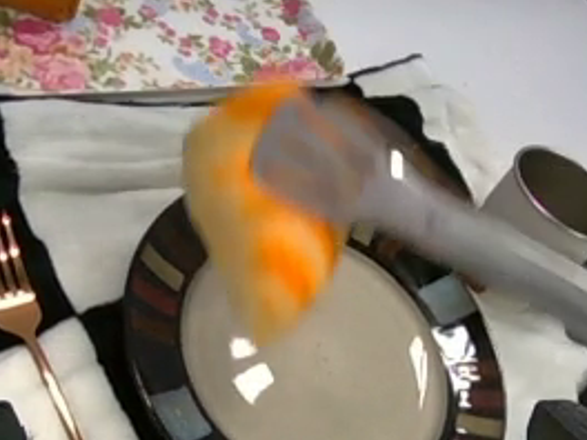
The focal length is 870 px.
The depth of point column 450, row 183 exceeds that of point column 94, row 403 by 0.209m.
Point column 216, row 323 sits 0.445m from the camera.
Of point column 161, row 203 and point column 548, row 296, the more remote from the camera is point column 161, row 203.
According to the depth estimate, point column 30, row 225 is 0.434m from the camera.
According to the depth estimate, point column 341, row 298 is 0.493m from the camera.
